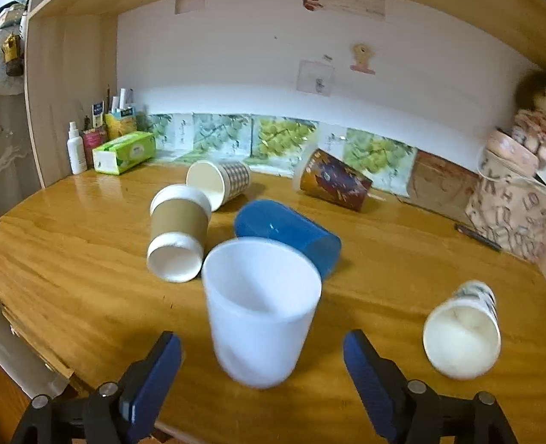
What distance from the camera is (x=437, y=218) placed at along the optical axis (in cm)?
45.0

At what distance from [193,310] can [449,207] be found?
566 millimetres

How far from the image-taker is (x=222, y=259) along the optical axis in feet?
0.500

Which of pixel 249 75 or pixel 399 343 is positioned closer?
pixel 399 343

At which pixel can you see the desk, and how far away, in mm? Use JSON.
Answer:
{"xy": [374, 311], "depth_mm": 235}

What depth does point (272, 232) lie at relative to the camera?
241 mm

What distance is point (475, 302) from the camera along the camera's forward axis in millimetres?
160

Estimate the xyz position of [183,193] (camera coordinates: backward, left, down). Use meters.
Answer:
(-0.267, 0.093, -0.031)

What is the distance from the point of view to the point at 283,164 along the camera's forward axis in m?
0.580

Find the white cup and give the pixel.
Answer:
[262, 310]

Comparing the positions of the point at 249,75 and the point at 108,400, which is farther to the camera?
the point at 249,75

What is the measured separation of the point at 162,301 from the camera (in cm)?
22.4

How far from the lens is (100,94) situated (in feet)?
1.834

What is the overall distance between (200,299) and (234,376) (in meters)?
0.087

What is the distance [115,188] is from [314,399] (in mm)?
481

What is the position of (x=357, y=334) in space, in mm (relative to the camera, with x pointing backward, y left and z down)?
(-100, -36, 46)

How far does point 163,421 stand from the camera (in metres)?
0.129

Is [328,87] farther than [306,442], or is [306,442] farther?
[328,87]

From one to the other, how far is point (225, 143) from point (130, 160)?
0.228 m
